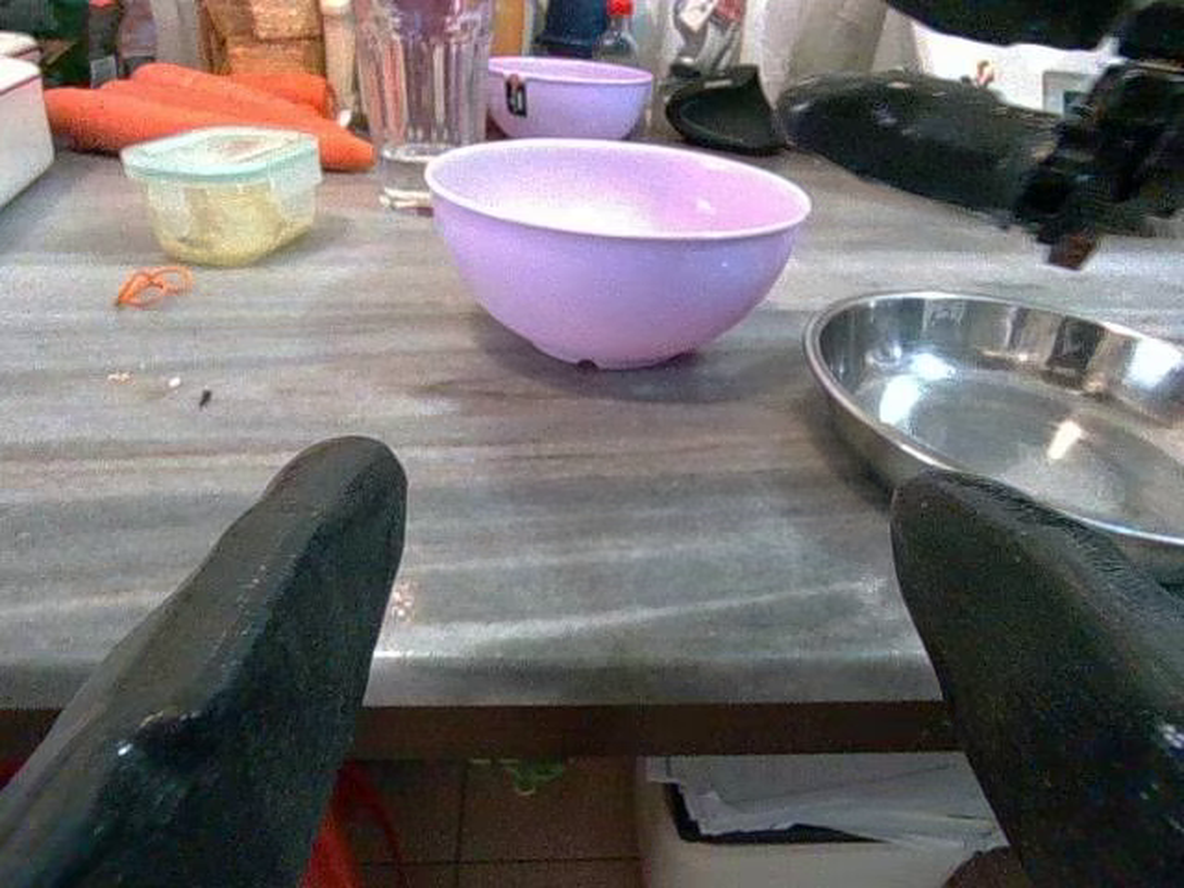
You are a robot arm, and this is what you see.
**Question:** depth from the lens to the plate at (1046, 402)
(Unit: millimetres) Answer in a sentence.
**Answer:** The plate at (1046, 402) lies at roughly 264 mm from the camera.

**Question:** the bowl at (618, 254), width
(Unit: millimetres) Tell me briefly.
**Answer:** Measured across, the bowl at (618, 254) comes to 113 mm.

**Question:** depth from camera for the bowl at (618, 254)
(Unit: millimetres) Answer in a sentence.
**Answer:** In this image, the depth of the bowl at (618, 254) is roughly 223 mm.

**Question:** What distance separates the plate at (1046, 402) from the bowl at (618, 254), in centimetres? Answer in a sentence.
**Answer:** As the crow flies, the plate at (1046, 402) to the bowl at (618, 254) is 16.4 cm.

